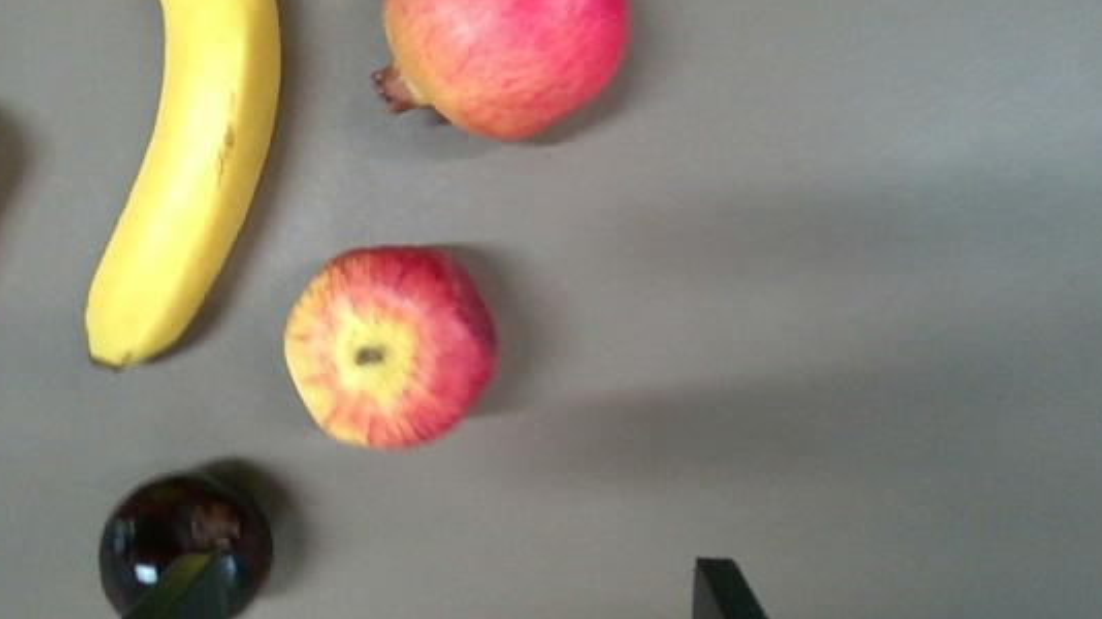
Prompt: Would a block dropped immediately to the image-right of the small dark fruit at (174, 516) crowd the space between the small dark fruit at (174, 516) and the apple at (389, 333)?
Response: yes

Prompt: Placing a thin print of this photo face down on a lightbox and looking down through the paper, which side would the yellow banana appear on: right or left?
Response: right

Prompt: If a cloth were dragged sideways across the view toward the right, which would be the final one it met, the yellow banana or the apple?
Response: the apple

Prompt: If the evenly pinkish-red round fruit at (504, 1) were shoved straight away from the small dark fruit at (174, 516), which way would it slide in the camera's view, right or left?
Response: right

